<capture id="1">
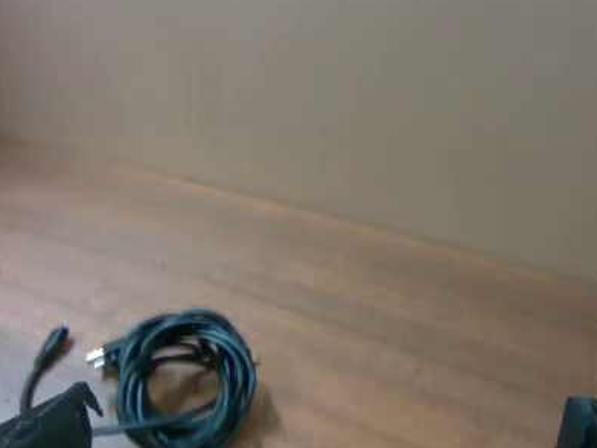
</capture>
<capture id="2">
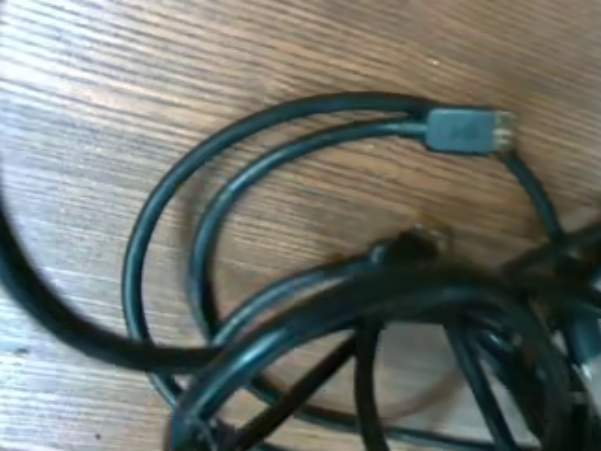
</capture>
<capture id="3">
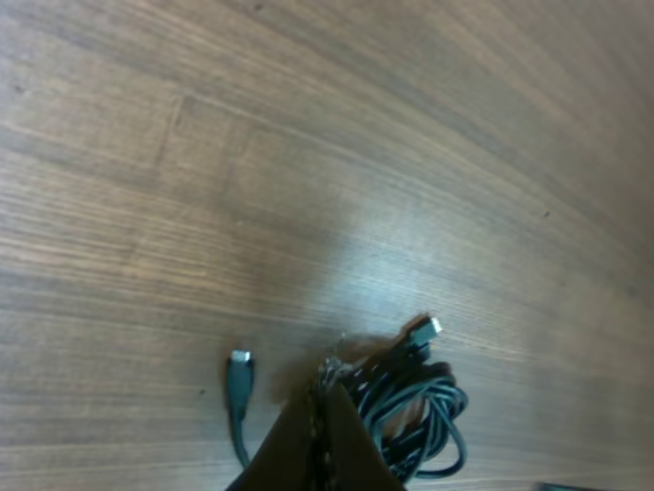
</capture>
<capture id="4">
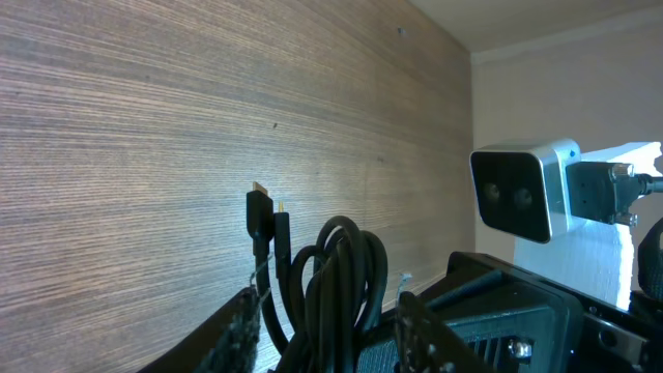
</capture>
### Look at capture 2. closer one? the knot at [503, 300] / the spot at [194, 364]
The closer one is the knot at [503, 300].

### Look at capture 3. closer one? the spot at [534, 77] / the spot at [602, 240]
It's the spot at [534, 77].

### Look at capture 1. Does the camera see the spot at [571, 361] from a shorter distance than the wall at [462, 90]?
yes

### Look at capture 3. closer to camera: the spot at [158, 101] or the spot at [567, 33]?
Closer: the spot at [158, 101]

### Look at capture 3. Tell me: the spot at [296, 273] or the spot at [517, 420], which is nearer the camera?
It looks like the spot at [296, 273] is nearer.

